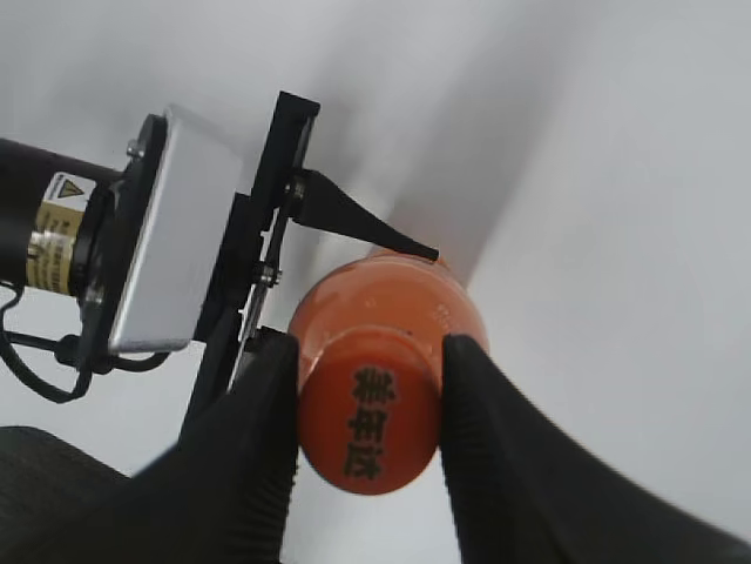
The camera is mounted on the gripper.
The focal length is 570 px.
Looking at this frame, how far are the fingertips from the cap seen at <370, 417>? A rough figure will do.
14 mm.
